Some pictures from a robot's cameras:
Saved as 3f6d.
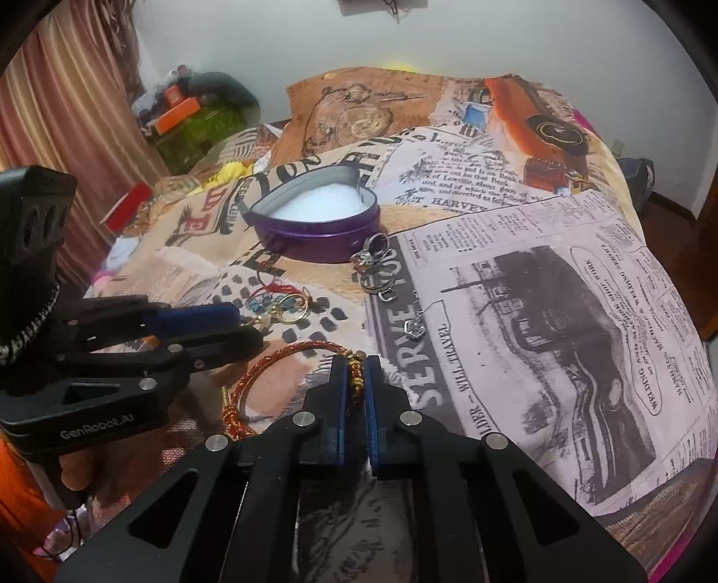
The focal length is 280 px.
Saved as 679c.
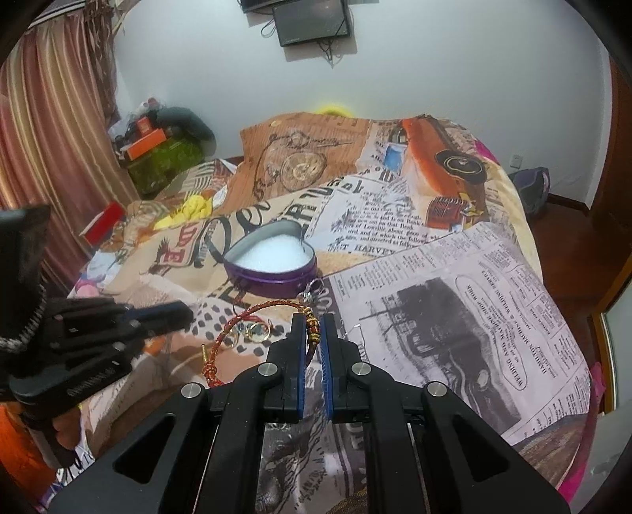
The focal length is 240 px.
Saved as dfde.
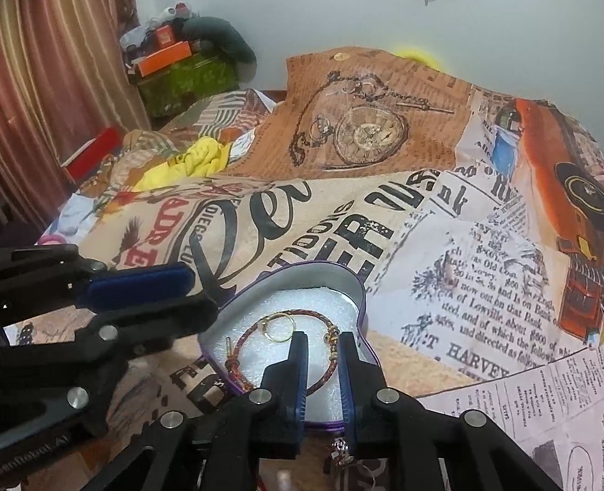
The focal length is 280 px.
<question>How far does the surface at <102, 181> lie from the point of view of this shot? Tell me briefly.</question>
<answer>Somewhere near 72.2 cm.</answer>
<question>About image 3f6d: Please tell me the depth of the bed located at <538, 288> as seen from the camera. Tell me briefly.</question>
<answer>14.1 cm from the camera.</answer>
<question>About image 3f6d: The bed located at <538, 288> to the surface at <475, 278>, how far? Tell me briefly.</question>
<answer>Looks like 4.3 cm.</answer>
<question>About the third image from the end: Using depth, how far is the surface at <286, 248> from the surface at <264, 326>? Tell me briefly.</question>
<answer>I'd say 6.9 cm.</answer>
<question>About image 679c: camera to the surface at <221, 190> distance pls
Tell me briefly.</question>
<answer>I'd say 78.9 cm.</answer>
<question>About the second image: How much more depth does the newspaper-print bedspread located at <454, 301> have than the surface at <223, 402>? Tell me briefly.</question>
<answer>My estimate is 13.0 cm.</answer>
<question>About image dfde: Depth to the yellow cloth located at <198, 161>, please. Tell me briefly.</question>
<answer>52.8 cm or so.</answer>
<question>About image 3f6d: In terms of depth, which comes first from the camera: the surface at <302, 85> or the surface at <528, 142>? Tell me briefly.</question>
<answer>The closer one is the surface at <528, 142>.</answer>
